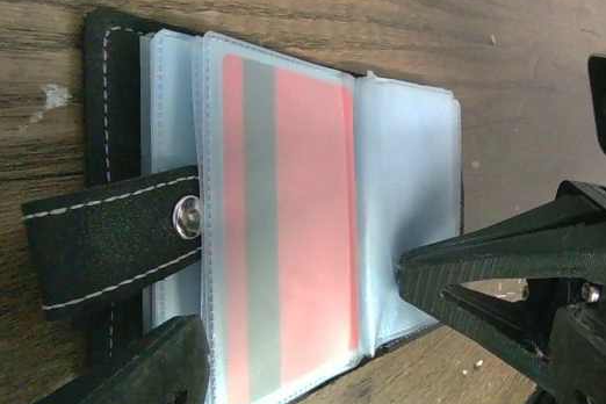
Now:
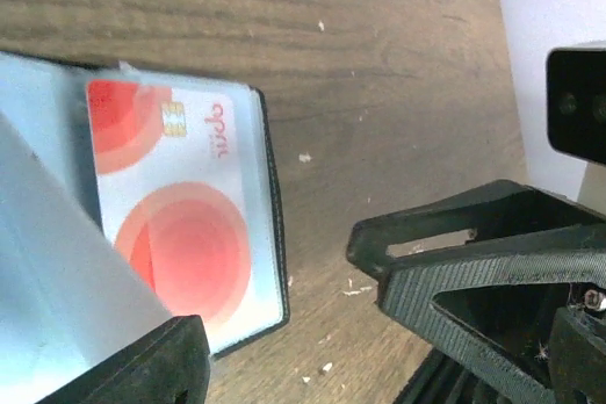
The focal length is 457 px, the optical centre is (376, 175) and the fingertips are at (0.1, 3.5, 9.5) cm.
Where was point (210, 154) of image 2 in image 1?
[424, 154]
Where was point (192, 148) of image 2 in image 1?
[413, 147]
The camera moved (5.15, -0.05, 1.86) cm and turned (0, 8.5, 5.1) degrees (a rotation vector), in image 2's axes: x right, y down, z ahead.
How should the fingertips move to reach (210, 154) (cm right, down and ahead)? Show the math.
Same point in image 1: (424, 154)
Lens distortion: small
Without the rotation = (424, 154) rotated by (0, -8.5, -5.1) degrees = (354, 153)
Shift in x = 354 - 210 = 144 px
Pixels from centre = 354 - 376 = -22 px
Depth = (focal length * move right - pixels from centre * move ahead) / shift = (457 * 5.15 - (-22) * 1.86) / 144 = (2353.55 - (-40.92)) / 144 = 2394.47 / 144 = 16.6 cm
Right of the camera = (x - centre x) * depth / focal length = (210 - 376) * 16.6 / 457 = -6.0 cm
Down from the camera = (y - centre y) * depth / focal length = (154 - 175) * 16.6 / 457 = -0.8 cm
From the fingertips = (right, down, depth) - fingertips = (-6.0, -0.8, 16.6) - (0.1, 3.5, 9.5) = (-6.1, -4.3, 7.1) cm
Would the fingertips close on that exact spot? no
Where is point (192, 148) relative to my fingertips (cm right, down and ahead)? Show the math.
Same point in image 1: (413, 147)
Lens distortion: small
Without the rotation = (413, 147) rotated by (0, -8.5, -5.1) degrees = (343, 147)
Shift in x = 343 - 192 = 151 px
Pixels from centre = 343 - 376 = -33 px
Depth = (focal length * move right - pixels from centre * move ahead) / shift = (457 * 5.15 - (-33) * 1.86) / 151 = (2353.55 - (-61.38)) / 151 = 2414.93 / 151 = 16.0 cm
Right of the camera = (x - centre x) * depth / focal length = (192 - 376) * 16.0 / 457 = -6.4 cm
Down from the camera = (y - centre y) * depth / focal length = (148 - 175) * 16.0 / 457 = -0.9 cm
From the fingertips = (right, down, depth) - fingertips = (-6.4, -0.9, 16.0) - (0.1, 3.5, 9.5) = (-6.5, -4.4, 6.5) cm
Would the fingertips close on that exact spot? no
